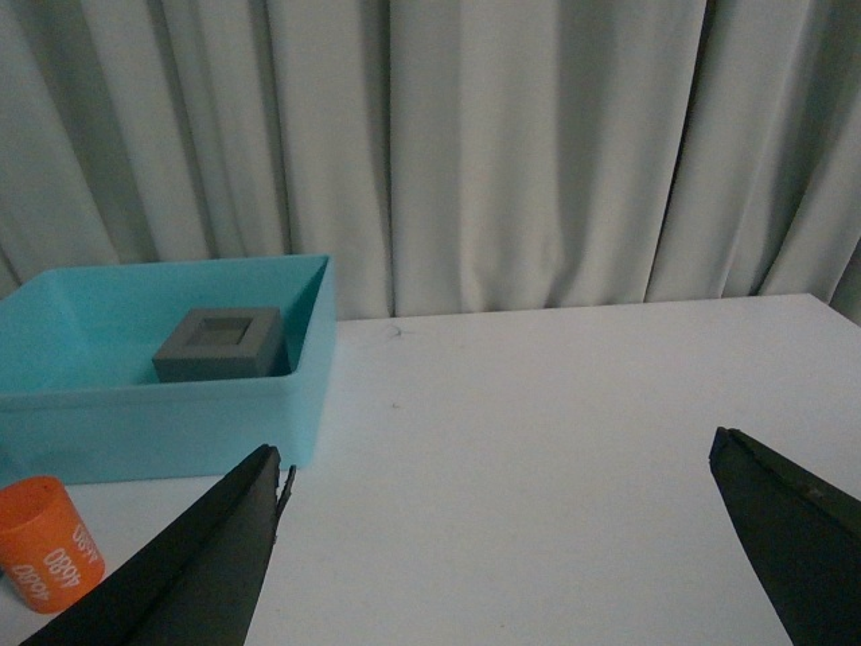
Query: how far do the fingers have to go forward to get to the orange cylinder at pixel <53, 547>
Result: 14.2 cm
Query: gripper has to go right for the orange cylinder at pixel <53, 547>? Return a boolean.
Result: false
